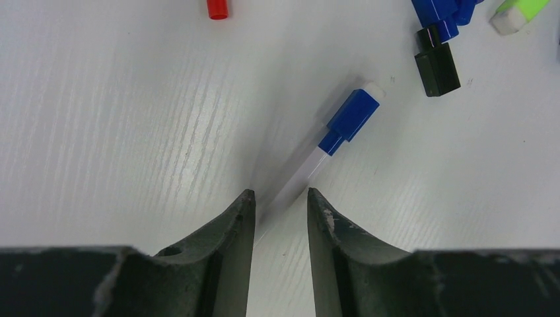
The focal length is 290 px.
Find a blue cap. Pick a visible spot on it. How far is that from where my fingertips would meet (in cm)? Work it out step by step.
Where the fingertips would meet: pixel (280, 195), depth: about 14.9 cm
Blue cap: pixel (358, 108), depth: about 13.8 cm
Ahead = object depth - fingertip depth = 13.8 - 14.9 = -1.1 cm
Right of the fingertips: about 3.8 cm
Down from the fingertips: about -4.3 cm
Distance = sqrt(ahead^2 + right^2 + down^2) = sqrt((-1.1)^2 + 3.8^2 + (-4.3)^2) = 5.8 cm
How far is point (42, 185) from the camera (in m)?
0.14
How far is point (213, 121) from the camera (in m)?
0.14
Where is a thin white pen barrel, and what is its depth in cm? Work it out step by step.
Location: (284, 191)
Opposite edges: (274, 184), (293, 201)
Apparent size = sqrt((293 - 274)^2 + (201 - 184)^2) = 25 px
Physical size: about 1.4 cm
Distance from the camera = focal length * physical size / apparent size = 290 * 1.4 / 25 = 16.2 cm
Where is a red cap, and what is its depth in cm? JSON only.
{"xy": [218, 13], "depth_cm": 12.9}
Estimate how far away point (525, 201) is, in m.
0.17
